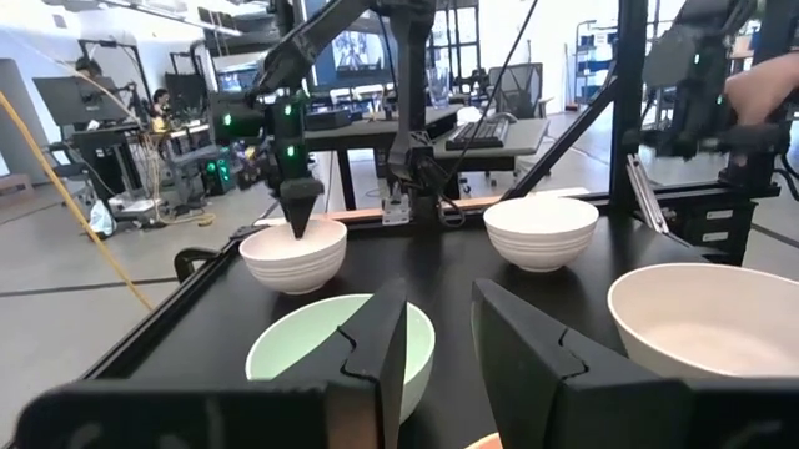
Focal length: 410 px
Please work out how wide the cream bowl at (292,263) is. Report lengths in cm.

12.6cm.

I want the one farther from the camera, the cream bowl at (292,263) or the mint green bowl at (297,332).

The cream bowl.

